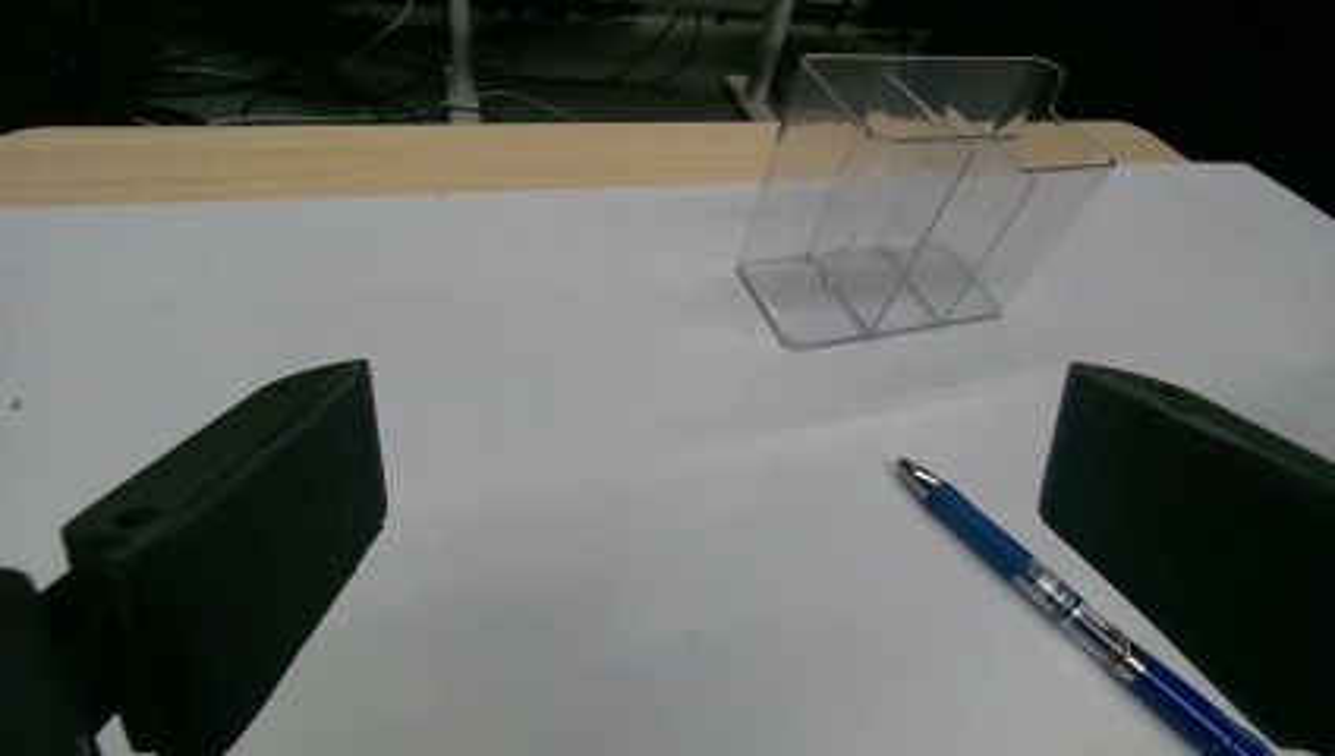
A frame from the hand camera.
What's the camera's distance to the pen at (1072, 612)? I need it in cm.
It's 22.7 cm away.
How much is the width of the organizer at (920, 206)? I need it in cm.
Best guess: 13.5 cm.
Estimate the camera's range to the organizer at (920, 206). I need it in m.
Somewhere near 0.251 m.
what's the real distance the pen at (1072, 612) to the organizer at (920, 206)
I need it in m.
0.150 m
